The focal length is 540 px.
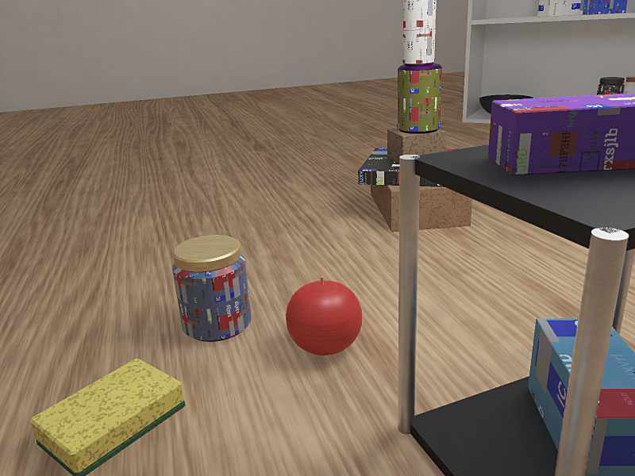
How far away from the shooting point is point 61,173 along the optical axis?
4.635 feet

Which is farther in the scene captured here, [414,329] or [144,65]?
[144,65]

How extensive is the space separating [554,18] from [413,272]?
1439mm

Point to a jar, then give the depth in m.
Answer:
[211, 287], 0.595 m

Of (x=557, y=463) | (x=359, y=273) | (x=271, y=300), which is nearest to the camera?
(x=557, y=463)

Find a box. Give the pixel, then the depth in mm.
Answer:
[414,143], 926 mm

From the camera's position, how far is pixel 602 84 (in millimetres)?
1577

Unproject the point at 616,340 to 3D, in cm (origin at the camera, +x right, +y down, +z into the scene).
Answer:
(24.4, 8.4, 43.9)

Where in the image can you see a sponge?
(107, 416)

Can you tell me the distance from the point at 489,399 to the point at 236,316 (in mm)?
288

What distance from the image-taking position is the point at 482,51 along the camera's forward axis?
1831mm

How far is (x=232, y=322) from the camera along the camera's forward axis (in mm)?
621

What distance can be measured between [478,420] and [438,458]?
0.059 meters

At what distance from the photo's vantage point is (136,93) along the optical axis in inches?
107.72

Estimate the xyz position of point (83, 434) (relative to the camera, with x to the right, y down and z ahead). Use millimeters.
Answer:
(-197, 166, 453)

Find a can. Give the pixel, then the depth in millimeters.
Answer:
[419,98], 898 millimeters

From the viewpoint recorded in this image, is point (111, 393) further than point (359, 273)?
No

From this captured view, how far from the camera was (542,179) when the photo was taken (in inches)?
12.61

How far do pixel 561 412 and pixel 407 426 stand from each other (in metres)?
0.126

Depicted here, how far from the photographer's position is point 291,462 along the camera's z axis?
1.478ft

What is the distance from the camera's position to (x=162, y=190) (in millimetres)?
1221
